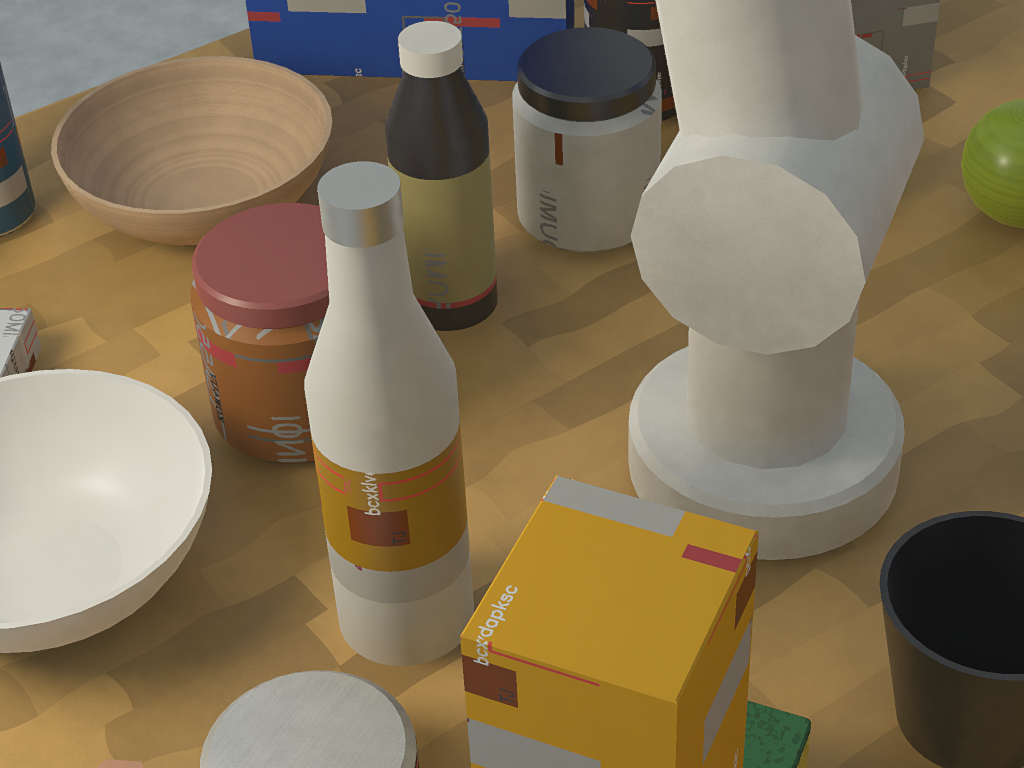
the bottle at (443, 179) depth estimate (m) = 0.925
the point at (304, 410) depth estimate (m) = 0.888
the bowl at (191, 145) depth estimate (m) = 1.110
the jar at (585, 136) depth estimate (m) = 0.976
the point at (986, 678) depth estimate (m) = 0.707
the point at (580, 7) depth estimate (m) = 1.228
